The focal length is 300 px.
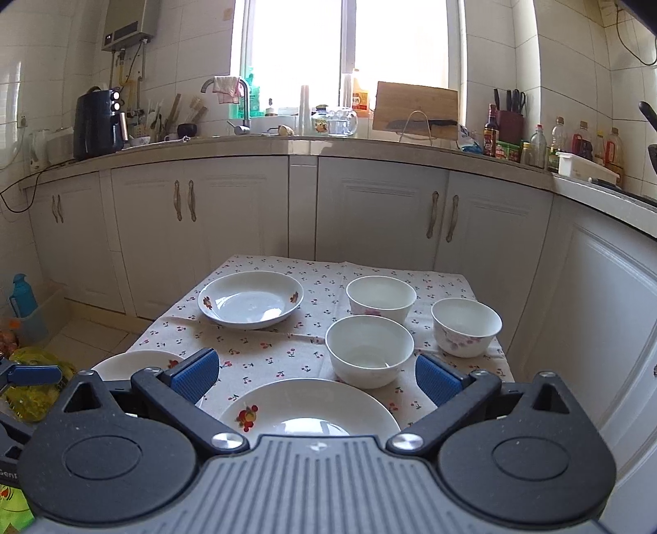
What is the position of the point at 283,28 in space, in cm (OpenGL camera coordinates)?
(-17.5, 127.7, -114.2)

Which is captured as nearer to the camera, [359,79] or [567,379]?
[567,379]

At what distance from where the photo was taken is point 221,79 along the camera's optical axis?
3.326ft

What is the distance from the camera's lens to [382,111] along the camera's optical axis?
3.621 ft

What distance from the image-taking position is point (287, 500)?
0.132ft

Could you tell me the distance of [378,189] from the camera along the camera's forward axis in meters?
0.847

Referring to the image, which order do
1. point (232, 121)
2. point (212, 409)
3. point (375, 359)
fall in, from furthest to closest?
1. point (232, 121)
2. point (375, 359)
3. point (212, 409)

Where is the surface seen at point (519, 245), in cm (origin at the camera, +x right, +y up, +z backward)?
(64.7, 11.8, -82.4)

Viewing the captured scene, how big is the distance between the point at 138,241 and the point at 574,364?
1.533 meters

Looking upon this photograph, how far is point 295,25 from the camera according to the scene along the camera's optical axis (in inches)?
44.44

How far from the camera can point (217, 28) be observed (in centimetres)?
107.9

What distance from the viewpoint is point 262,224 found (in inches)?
37.62

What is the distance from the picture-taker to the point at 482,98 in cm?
103.5

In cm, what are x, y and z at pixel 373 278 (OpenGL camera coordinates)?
(9.4, 0.5, -52.0)

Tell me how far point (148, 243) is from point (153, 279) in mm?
158

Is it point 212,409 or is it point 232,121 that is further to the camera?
point 232,121

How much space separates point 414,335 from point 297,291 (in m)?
0.210

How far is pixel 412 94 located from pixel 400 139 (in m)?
0.228

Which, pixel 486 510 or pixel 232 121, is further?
pixel 232 121

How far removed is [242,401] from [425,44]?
1582 millimetres

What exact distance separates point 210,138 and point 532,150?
1141mm

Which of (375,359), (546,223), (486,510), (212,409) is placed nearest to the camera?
(486,510)

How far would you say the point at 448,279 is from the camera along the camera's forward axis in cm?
63.6
